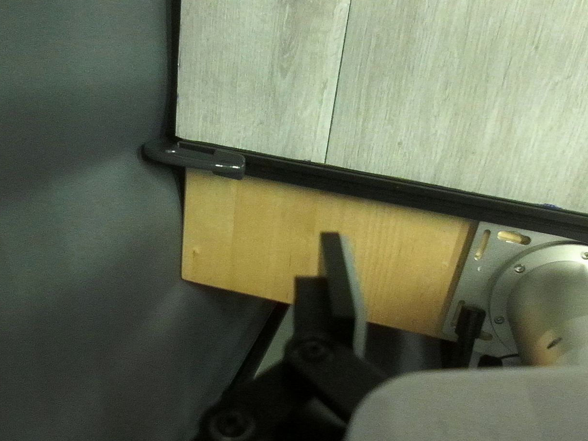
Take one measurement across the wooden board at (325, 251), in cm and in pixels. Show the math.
Physical size ≈ 29.0 cm
Opposite edges: (184, 222), (456, 279)
Size in pixels = sqrt((456 - 184)^2 + (279 - 222)^2) = 278 px
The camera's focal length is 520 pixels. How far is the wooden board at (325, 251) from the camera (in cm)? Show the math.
Depth = focal length * physical size / size in pixels = 520 * 29.0 / 278 = 54.2 cm
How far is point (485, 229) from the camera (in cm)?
48.3
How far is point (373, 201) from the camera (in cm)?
50.3
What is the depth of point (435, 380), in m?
0.080
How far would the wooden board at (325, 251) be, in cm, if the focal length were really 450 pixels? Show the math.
Depth = focal length * physical size / size in pixels = 450 * 29.0 / 278 = 46.9 cm
